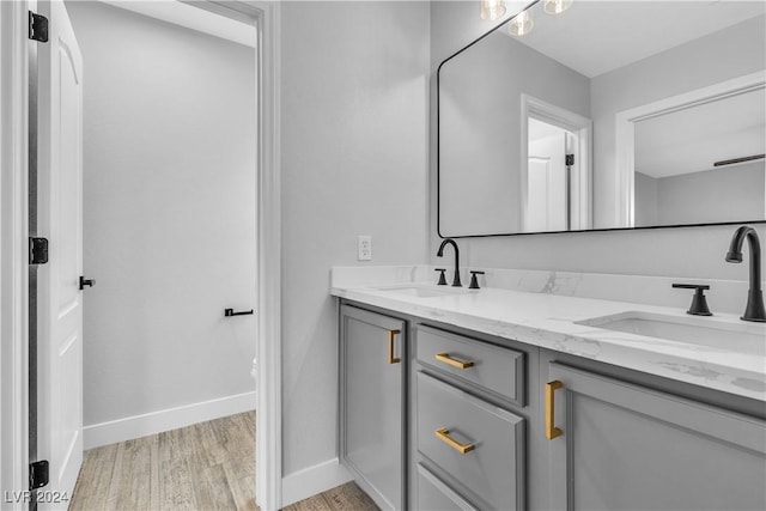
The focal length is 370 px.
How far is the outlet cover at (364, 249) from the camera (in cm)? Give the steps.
Edge pixels: (364, 235), (364, 261)
Physical span ≈ 12.1 cm
Span in the image = 261 - 235 = 26 px
Distance from the camera = focal length · physical span / span in the image = 370 · 12.1 / 26 = 172.2 cm
